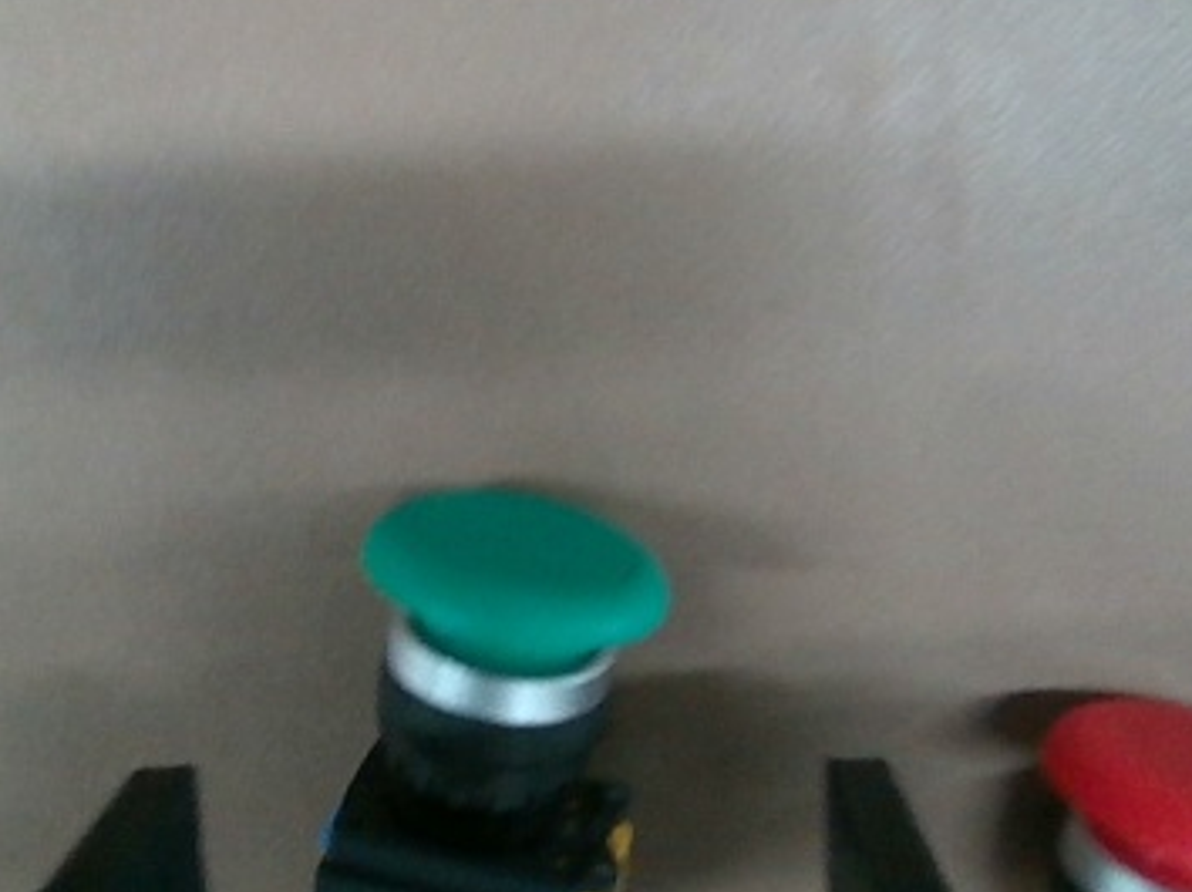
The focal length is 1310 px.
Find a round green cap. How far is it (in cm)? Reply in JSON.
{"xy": [510, 580], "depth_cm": 15.9}
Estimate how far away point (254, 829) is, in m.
0.190
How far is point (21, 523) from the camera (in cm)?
18.7
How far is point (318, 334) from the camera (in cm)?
18.0
